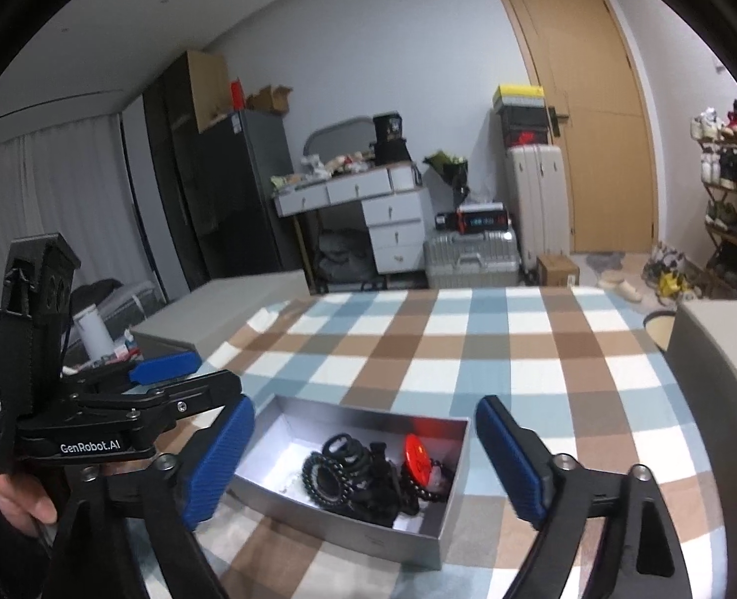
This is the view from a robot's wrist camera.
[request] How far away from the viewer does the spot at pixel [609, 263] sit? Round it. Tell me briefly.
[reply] The spot at pixel [609, 263] sits about 1.5 metres away.
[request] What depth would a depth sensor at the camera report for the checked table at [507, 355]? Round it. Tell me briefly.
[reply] It's roughly 0.3 metres from the lens.
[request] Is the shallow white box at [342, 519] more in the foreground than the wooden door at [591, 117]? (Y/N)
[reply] Y.
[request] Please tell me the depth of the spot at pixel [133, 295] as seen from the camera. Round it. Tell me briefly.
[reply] The depth is 1.4 metres.
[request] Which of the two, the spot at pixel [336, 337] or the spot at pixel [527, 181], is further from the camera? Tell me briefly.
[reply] The spot at pixel [527, 181], by depth.
